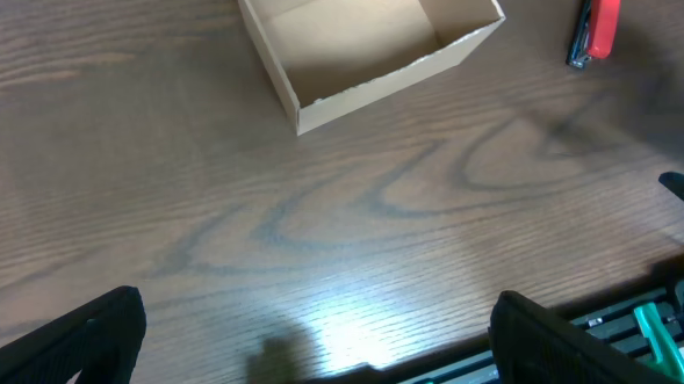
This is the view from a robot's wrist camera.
Q1. By how much, and which way, is the box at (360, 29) off to the side of the gripper? (in mm)
A1. right by 49

